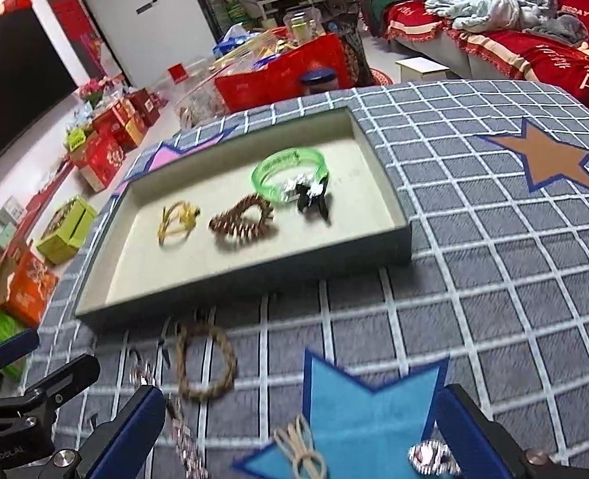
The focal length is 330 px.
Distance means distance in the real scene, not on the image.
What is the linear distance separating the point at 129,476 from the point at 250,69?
3.365 feet

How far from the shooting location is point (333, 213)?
0.888 ft

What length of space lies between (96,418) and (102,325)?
0.08 m

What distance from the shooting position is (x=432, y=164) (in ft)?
0.95

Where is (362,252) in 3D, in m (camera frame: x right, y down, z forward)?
(0.044, 0.008, 0.209)

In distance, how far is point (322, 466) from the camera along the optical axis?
0.14 metres

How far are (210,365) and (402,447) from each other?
13.5 cm

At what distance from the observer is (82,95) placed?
238.6 centimetres

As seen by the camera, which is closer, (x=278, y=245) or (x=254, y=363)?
(x=254, y=363)

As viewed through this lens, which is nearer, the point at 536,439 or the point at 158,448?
the point at 536,439

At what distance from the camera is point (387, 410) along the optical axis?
0.15m

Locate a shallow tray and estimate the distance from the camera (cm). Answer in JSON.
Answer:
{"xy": [250, 279], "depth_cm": 21.9}

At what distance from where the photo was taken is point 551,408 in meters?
0.12

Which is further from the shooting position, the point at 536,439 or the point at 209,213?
the point at 209,213

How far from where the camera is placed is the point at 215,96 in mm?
830

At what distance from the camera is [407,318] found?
18.9cm

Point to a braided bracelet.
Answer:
(206, 361)

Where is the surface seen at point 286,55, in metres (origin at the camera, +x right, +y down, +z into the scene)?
(-0.022, -0.476, 0.740)

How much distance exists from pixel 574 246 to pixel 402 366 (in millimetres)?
173
